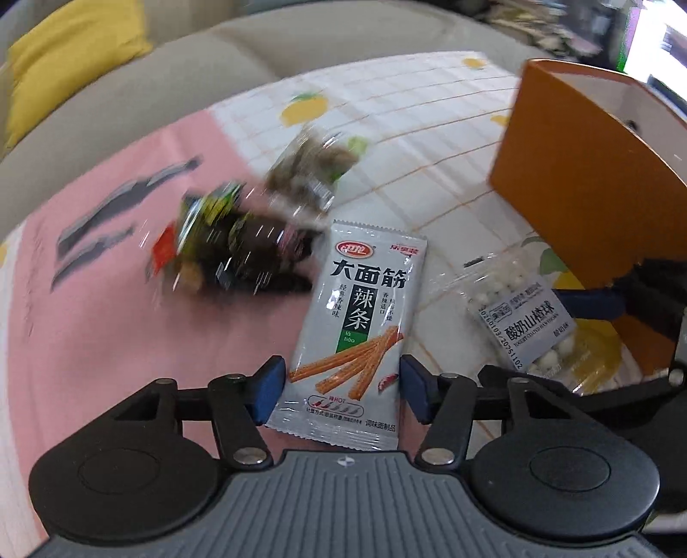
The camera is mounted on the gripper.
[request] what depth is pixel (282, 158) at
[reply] 8.8 in
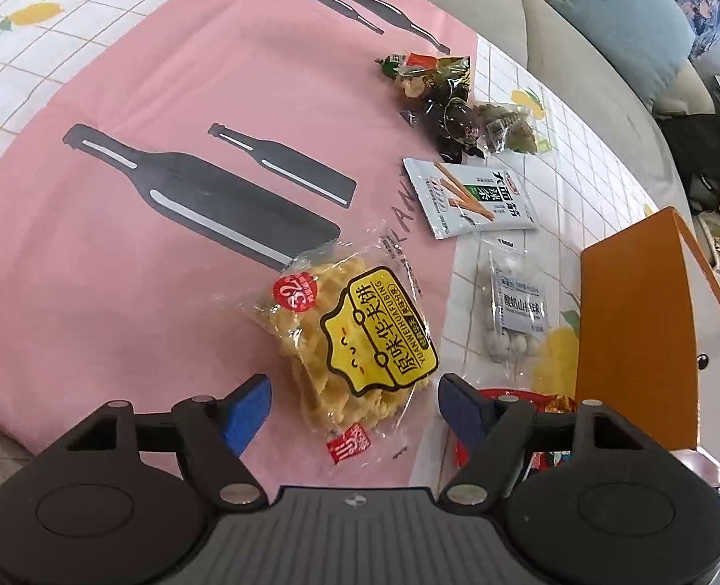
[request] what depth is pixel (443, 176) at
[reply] 10.7 in
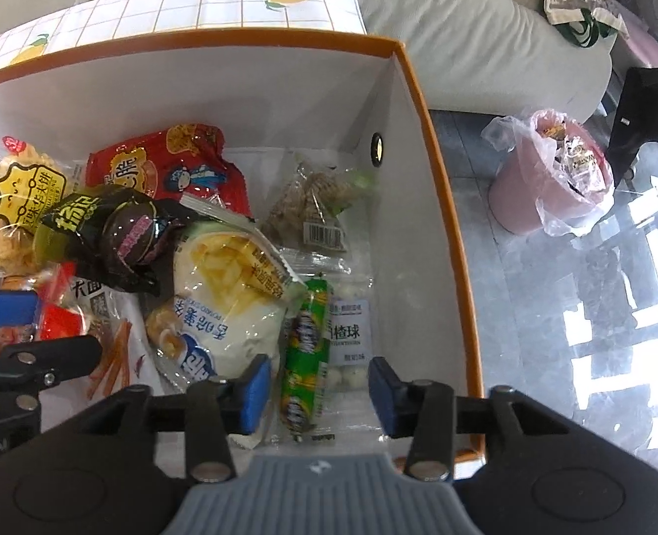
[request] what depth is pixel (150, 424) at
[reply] 2.9 in
